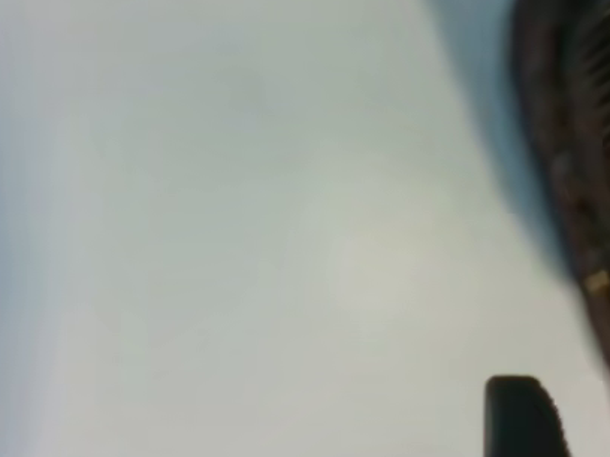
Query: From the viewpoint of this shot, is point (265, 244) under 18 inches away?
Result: yes
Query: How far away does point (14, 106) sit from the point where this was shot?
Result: 10.1 inches
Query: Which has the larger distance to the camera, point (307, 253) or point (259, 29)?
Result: point (307, 253)
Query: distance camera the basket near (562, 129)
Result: 10.3 inches
